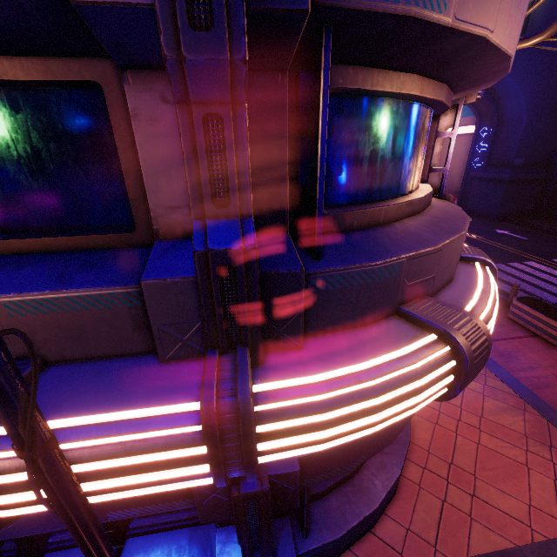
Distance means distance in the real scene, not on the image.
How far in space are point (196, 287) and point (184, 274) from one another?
13cm

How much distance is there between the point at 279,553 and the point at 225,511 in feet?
5.77

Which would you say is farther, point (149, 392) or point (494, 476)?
point (494, 476)

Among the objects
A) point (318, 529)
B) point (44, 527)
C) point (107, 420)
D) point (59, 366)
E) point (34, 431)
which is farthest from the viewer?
point (318, 529)

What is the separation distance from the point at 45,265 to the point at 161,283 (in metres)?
1.12

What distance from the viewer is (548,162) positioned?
25.4m

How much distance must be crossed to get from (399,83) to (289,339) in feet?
8.25

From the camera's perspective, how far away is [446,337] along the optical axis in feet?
8.15

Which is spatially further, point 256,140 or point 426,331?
point 426,331

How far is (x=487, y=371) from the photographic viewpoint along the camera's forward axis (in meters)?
8.55

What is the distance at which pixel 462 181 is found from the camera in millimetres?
30297

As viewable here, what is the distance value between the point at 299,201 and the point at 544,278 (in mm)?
18754

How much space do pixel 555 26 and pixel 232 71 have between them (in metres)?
8.43

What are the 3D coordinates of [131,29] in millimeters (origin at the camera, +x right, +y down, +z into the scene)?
(-817, -1389, 1552)

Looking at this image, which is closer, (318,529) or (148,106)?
(148,106)

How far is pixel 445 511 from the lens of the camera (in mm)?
5285

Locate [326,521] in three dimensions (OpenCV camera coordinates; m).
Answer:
(0.79, 4.00, 4.57)

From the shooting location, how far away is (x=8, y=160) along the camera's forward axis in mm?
2281

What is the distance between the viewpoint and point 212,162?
177cm

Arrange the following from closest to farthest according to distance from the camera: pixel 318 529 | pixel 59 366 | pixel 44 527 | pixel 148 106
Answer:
pixel 148 106, pixel 59 366, pixel 44 527, pixel 318 529

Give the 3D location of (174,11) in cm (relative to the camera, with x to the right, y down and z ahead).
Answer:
(-49, -125, 130)

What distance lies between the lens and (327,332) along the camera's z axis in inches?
103

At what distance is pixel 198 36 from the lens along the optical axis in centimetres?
134
